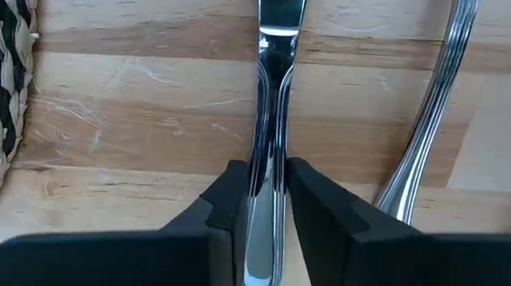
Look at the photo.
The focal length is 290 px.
**What is the lateral distance, with direction, from the gripper tips to the spoon at (x=439, y=96)?
Options: 5.4 cm left | 5.4 cm right**
5.4 cm right

**Vertically, in the tool's frame, how far is it from the tool tip's line to the knife at (x=277, y=69)?
Options: 3.9 cm down | 3.9 cm up**
3.9 cm up

